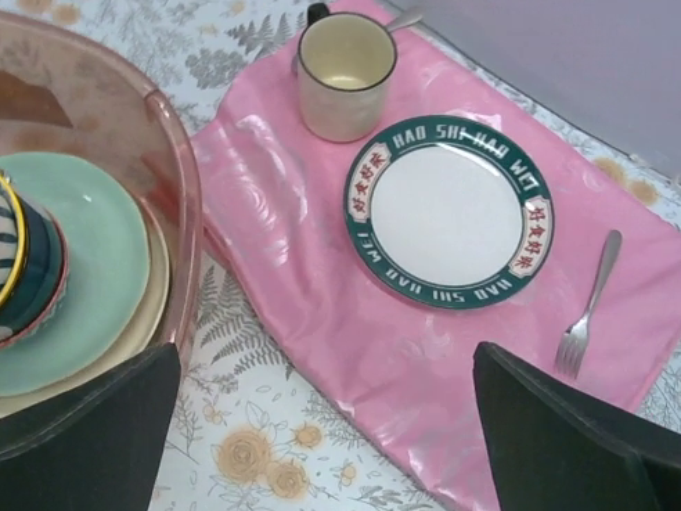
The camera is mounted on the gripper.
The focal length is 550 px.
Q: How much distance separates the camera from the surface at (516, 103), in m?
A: Close to 0.594 m.
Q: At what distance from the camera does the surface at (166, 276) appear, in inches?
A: Depth: 16.7 in.
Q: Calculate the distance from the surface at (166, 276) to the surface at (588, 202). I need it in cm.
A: Approximately 40.7 cm.
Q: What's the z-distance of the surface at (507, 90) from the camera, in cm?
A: Roughly 60.0 cm.
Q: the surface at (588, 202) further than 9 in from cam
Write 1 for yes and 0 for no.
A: 1
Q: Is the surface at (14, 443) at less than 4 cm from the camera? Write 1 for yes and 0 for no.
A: 0
